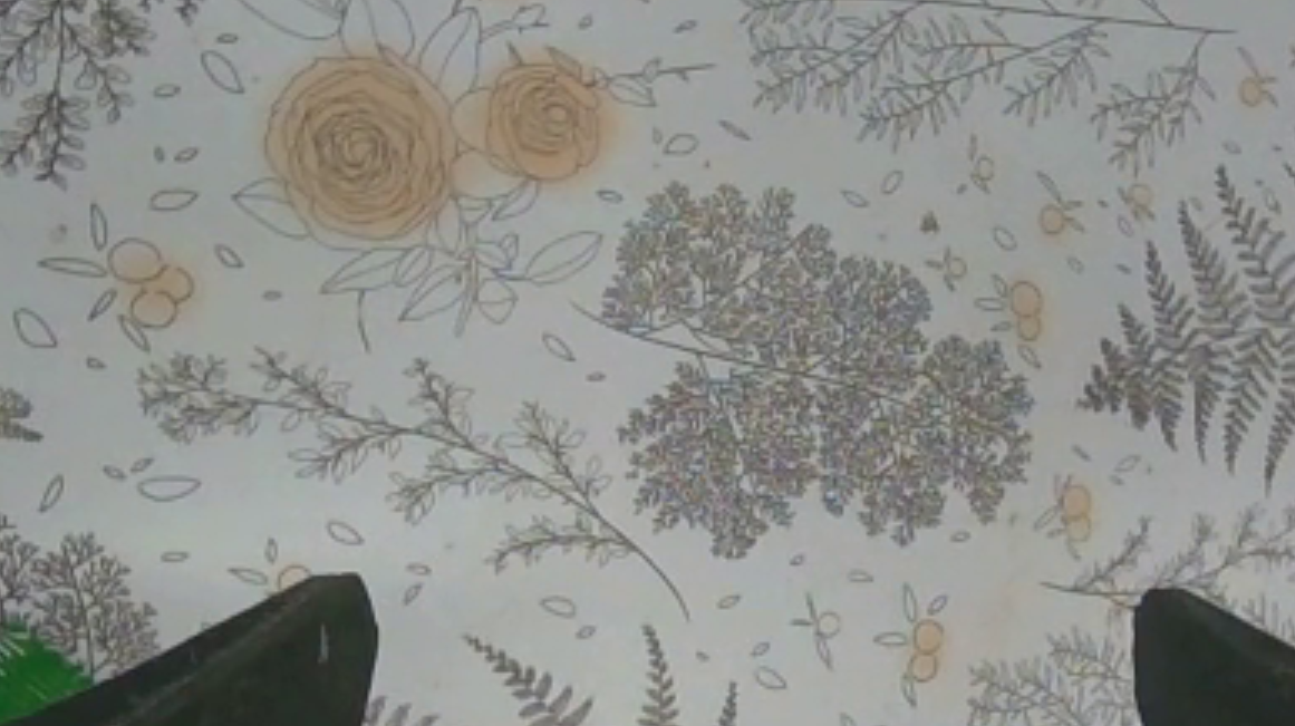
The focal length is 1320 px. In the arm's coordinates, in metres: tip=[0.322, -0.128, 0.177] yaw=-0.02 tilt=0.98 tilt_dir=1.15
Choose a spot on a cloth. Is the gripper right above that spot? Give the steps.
Cloth: pixel (754, 617)
Where the gripper would land: (398, 538)
Gap right in the picture: about 0.087 m
Gap up in the picture: about -0.022 m
Picture right, in the arm's axes = (cos(yaw), sin(yaw)) = (cos(-0.02), sin(-0.02)) = (1.000, -0.020)
Picture up, in the arm's axes = (-sin(yaw), cos(yaw)) = (0.020, 1.000)
Move = gap right * picture right + gap up * picture up = 0.087 * (1.000, -0.020) + (-0.022) * (0.020, 1.000) = (0.087, -0.024) m
Target = tip + move = (0.322, -0.128) + (0.087, -0.024) = (0.409, -0.152) m
Length of the move = sqrt(0.087^2 + (-0.024)^2) = 0.090 m
Lined up (within 0.02 m)? 0.090 >= 0.02, so no
